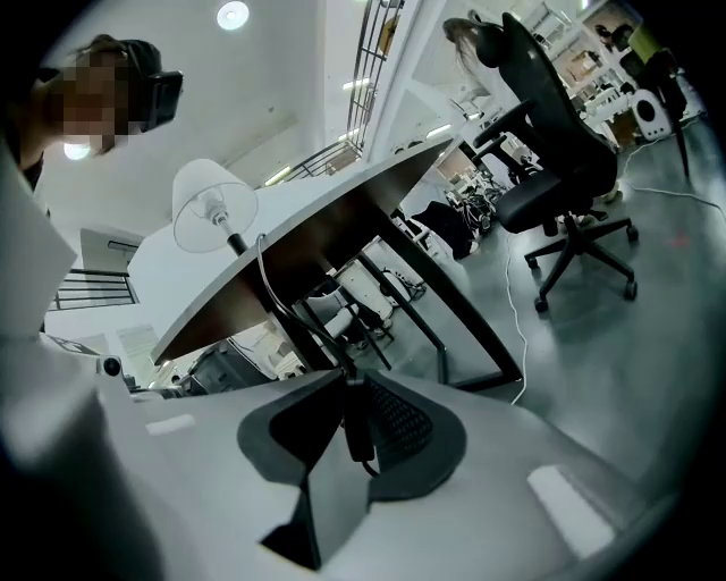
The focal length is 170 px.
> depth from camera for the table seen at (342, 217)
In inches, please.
11.3
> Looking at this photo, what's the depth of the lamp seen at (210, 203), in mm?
303
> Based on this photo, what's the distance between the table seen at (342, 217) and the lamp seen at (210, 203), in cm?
32.4
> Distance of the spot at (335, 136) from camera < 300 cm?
No.
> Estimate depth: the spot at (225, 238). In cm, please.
39.0
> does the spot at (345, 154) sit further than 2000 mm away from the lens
Yes.
